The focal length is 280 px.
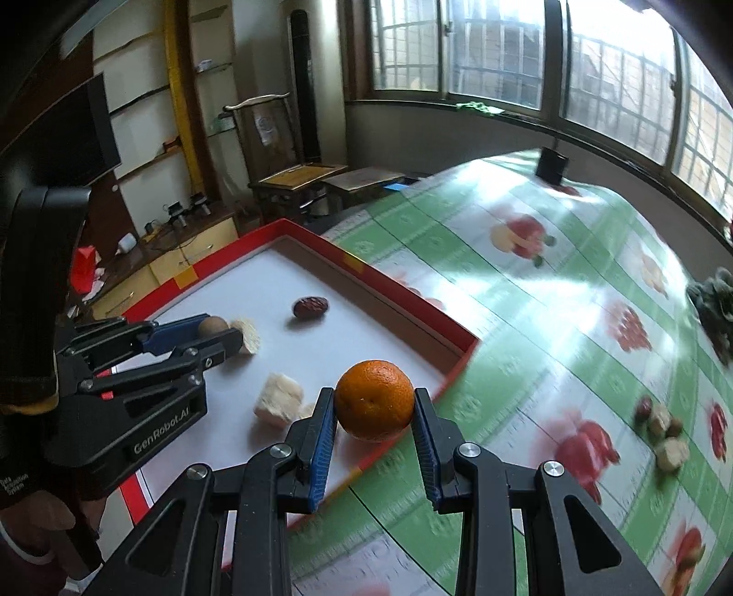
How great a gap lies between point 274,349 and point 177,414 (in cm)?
12.9

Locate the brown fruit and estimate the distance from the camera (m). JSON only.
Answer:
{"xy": [212, 327], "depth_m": 0.164}

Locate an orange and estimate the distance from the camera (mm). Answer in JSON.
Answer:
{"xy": [374, 400], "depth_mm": 103}

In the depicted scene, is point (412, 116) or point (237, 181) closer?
point (412, 116)

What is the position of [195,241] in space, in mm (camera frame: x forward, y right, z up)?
(1348, -993, 485)

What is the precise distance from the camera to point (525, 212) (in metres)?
0.33

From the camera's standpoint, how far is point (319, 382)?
19.9cm

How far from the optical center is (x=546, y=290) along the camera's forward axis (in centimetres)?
27.1

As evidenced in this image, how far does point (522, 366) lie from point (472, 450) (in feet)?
0.55

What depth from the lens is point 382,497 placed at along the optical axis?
0.495ft

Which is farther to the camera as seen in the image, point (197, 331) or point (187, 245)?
point (187, 245)

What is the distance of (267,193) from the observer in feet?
4.85

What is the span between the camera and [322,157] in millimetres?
1585

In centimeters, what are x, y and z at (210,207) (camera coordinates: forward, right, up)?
(153.2, -104.1, 78.0)

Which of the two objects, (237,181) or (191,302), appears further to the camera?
(237,181)

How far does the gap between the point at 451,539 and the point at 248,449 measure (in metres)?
0.14

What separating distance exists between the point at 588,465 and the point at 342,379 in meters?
0.20

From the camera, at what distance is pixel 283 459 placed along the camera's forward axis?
73 mm

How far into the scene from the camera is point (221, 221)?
141.3 centimetres
